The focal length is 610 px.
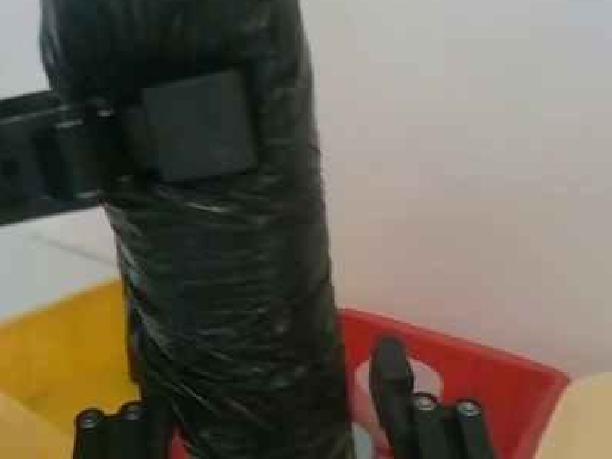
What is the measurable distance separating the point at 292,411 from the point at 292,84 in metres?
0.08

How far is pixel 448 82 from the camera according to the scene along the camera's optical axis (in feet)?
1.58

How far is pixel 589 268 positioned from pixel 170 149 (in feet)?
1.38

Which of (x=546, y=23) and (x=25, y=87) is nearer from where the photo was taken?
(x=546, y=23)

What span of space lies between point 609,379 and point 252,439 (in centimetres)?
32.1

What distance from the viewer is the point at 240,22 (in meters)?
0.11

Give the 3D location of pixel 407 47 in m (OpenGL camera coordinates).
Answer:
(0.079, 0.145, -0.491)

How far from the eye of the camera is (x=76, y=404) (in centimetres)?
45.7

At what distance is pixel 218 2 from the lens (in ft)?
0.34

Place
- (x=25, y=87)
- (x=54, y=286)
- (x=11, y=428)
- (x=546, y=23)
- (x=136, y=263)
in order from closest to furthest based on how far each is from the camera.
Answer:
(x=136, y=263)
(x=11, y=428)
(x=546, y=23)
(x=54, y=286)
(x=25, y=87)

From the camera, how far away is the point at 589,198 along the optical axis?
452 millimetres

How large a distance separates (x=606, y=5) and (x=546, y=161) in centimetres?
11.0

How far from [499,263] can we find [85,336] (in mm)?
341

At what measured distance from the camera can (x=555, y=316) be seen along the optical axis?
48.3 centimetres

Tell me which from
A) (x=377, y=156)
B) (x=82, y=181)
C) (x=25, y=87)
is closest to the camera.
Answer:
(x=82, y=181)

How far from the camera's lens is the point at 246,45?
0.11 meters

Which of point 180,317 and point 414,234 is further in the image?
point 414,234

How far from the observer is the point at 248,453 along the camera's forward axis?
0.15m

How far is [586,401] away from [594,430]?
0.075 feet

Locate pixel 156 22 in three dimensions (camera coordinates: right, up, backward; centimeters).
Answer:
(-2.6, 3.6, -10.5)

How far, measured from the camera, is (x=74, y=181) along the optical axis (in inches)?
4.21

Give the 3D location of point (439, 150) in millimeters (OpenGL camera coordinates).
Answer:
(105, 63, -498)

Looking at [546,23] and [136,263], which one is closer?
[136,263]
